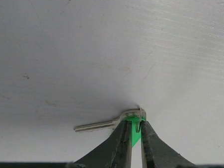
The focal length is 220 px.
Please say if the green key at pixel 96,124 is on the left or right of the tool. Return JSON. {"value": "left"}
